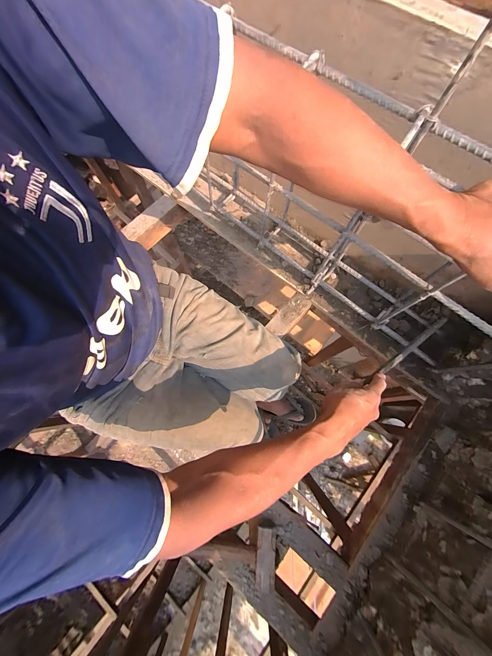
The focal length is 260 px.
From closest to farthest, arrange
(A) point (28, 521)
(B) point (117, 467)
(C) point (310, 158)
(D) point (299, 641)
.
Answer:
(A) point (28, 521) < (C) point (310, 158) < (B) point (117, 467) < (D) point (299, 641)

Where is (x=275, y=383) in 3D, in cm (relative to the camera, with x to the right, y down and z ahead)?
(6.1, 11.6, 53.8)

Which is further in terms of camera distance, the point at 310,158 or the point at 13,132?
the point at 310,158

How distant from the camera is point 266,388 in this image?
1.779 ft

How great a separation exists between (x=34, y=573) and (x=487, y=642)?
18.29 inches

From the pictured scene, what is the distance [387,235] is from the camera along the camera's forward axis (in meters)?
0.54

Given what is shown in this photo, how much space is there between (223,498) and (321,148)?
1.167ft

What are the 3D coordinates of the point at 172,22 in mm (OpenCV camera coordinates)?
(-47, -194, 163)

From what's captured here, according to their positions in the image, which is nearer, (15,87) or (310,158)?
(15,87)

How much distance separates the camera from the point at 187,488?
28.3cm

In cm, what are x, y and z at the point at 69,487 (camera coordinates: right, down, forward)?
(-13.9, 12.6, 20.3)

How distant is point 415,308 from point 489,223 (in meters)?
0.36

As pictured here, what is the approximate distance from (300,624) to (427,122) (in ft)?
2.66

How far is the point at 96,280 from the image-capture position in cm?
25.4

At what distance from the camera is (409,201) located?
24.3 centimetres

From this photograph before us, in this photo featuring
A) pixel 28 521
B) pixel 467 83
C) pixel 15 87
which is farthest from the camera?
pixel 467 83

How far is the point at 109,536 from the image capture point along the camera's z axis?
0.693 ft

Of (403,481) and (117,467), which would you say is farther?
(403,481)

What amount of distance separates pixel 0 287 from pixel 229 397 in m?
0.42

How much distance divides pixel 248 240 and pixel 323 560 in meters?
0.72

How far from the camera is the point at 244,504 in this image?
0.28 m

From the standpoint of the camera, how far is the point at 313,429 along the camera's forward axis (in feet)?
1.13

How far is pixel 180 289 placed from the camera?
1.750 ft
